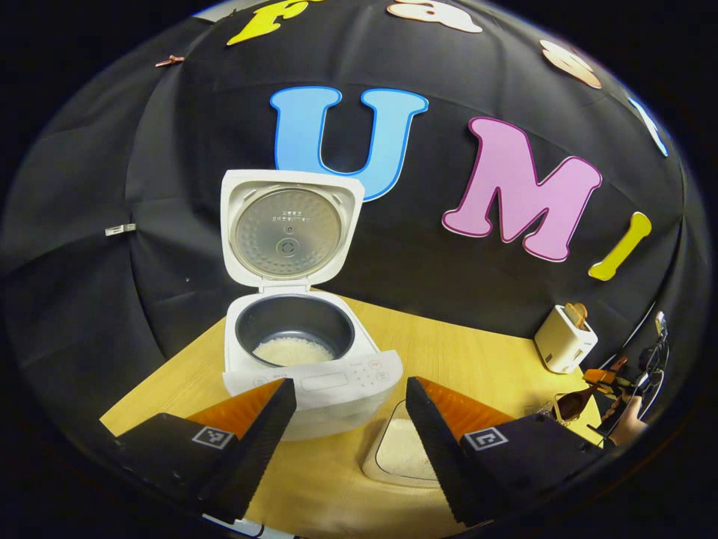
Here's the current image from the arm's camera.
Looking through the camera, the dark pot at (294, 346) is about 18.4 inches away.
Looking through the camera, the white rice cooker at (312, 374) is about 9.8 inches away.
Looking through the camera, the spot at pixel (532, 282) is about 20.4 inches away.
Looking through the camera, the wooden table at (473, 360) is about 21.5 inches away.
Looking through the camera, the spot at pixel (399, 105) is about 14.2 inches away.
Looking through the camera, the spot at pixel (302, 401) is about 8.4 inches away.
